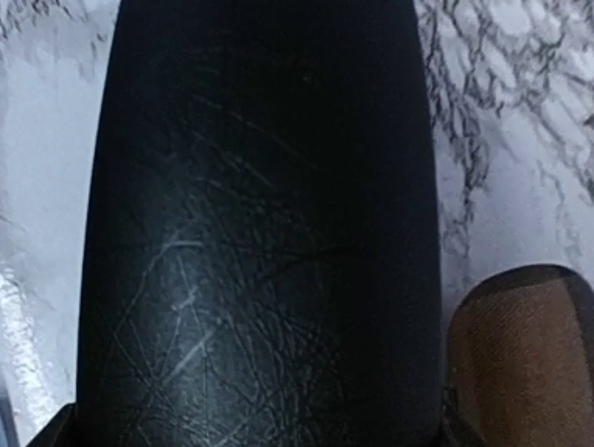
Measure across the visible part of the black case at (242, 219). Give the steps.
Actual size ≈ 5.9 cm
Edges: (87, 219), (437, 219)
Apparent size = 437 - 87 = 350 px
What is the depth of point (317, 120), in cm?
8.2
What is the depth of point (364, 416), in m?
0.07
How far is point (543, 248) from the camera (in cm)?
19.1
